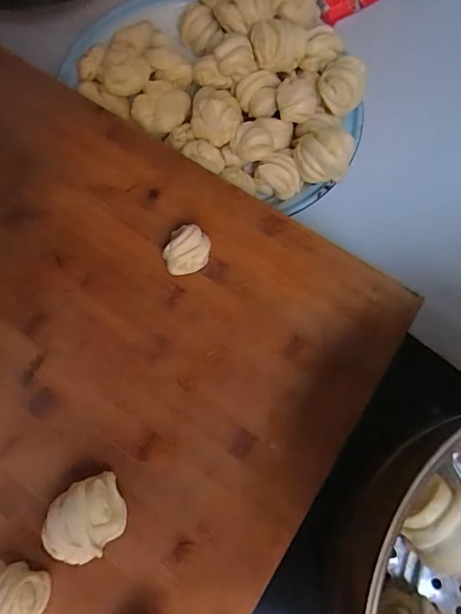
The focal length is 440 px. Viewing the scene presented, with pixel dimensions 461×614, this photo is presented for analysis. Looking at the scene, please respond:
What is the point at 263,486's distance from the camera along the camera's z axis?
33.3 cm

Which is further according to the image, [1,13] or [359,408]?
[1,13]

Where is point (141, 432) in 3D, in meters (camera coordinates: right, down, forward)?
(-0.067, 0.093, 0.345)

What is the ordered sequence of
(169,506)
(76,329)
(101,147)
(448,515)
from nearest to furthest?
(448,515) → (169,506) → (76,329) → (101,147)

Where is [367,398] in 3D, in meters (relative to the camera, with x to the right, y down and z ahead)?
(0.106, 0.068, 0.346)

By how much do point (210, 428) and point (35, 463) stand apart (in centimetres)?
13.1

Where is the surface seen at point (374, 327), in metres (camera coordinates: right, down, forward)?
(0.118, 0.014, 0.362)

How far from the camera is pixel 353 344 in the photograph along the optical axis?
1.180 feet

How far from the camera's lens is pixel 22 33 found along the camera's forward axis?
51.6 centimetres

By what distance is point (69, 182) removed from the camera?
0.400m

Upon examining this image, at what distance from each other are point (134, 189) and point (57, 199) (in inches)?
2.77

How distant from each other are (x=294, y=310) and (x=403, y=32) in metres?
0.468

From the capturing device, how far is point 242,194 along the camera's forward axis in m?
0.398

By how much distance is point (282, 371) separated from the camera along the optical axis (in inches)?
14.11

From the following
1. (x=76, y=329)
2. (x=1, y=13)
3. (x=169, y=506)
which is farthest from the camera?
(x=1, y=13)

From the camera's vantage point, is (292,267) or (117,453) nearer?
(117,453)

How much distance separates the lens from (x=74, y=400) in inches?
13.78

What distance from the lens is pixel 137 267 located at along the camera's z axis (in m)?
0.383

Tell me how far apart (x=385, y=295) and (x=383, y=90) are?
0.390 meters

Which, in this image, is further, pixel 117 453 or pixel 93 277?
pixel 93 277

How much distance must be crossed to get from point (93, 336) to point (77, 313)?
2.5 centimetres

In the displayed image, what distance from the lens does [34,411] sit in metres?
0.348

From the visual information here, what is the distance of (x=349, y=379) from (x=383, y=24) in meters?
0.501
